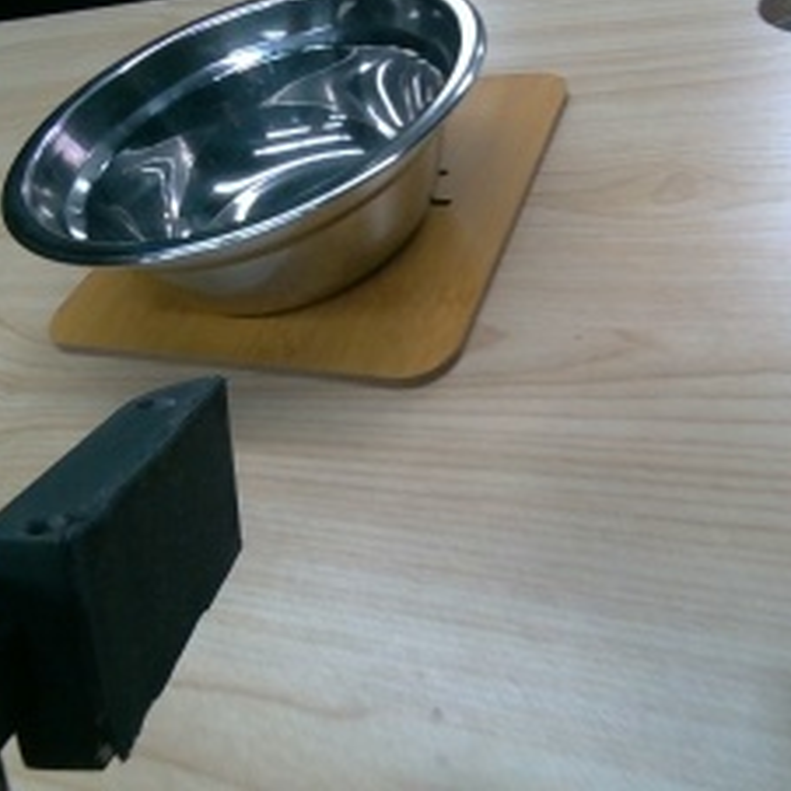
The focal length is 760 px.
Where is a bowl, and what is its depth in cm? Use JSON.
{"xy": [229, 169], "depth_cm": 24.9}
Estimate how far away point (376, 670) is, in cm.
14.4
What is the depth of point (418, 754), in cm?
13.2
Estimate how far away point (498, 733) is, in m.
0.13
